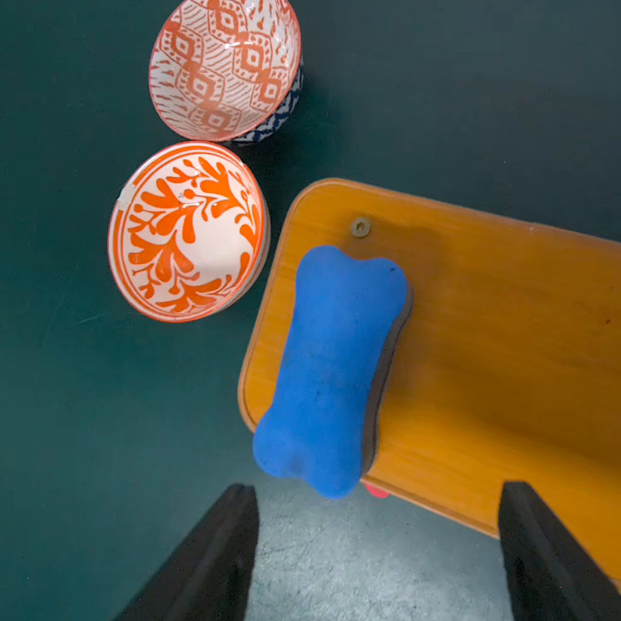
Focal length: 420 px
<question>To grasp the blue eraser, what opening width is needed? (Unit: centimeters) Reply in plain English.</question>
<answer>Around 3.4 cm, I'd say.</answer>
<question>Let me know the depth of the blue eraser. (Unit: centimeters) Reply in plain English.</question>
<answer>Approximately 12.7 cm.</answer>
